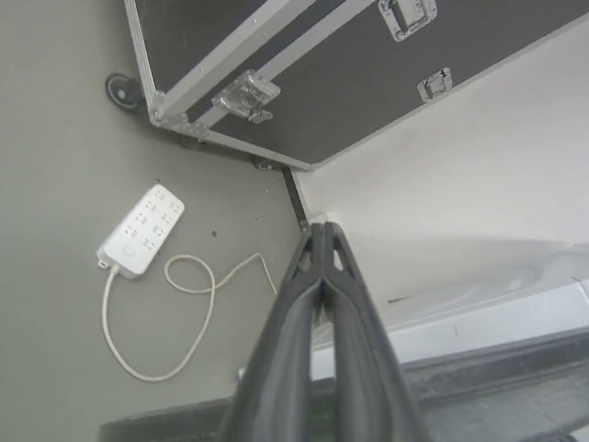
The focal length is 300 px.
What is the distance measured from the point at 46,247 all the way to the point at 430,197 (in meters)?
1.07

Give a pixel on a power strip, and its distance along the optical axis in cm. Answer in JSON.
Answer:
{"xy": [142, 230], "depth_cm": 69.5}

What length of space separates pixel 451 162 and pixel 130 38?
111.2 centimetres

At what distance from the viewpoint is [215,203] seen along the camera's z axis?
37.02 inches

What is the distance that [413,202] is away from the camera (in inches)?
43.22

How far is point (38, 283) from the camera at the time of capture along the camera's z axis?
0.54 meters

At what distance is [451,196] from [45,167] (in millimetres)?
1120

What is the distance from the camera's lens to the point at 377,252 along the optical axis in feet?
3.81

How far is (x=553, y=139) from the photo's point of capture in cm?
86.5

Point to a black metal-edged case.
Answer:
(334, 86)

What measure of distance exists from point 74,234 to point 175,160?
0.34m

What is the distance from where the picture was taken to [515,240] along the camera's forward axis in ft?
2.96

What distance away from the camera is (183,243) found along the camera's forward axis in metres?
0.80

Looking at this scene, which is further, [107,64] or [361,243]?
[361,243]

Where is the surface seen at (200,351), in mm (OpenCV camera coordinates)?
(-214, 299, 719)

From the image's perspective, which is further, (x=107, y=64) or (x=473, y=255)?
(x=473, y=255)

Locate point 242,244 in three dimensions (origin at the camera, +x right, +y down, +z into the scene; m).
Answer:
(-0.160, 0.072, 0.972)

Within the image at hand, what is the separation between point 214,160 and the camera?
3.310 ft
